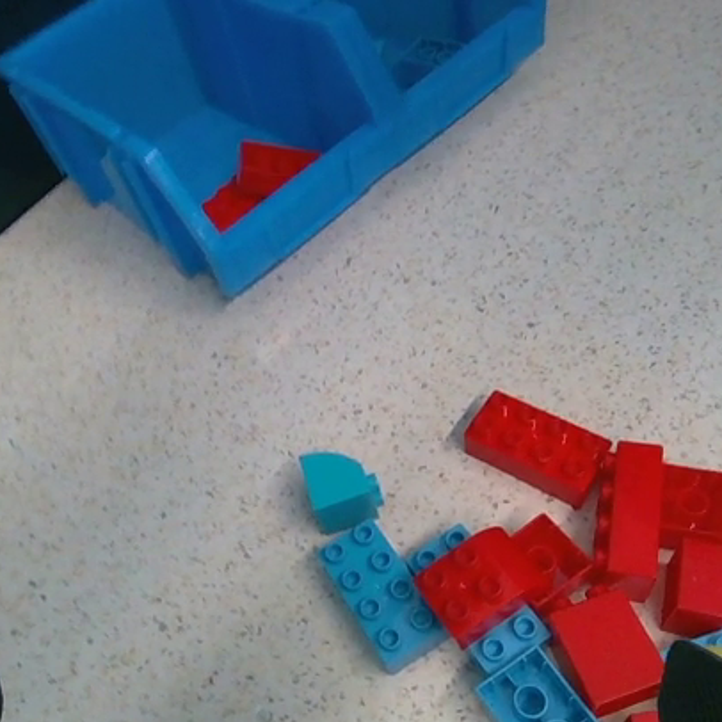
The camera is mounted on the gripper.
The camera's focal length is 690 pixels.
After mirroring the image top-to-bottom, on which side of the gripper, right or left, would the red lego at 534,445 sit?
right

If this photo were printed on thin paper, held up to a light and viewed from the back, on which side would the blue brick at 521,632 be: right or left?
left

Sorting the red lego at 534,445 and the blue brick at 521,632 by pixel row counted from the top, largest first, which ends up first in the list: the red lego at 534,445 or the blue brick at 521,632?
the blue brick

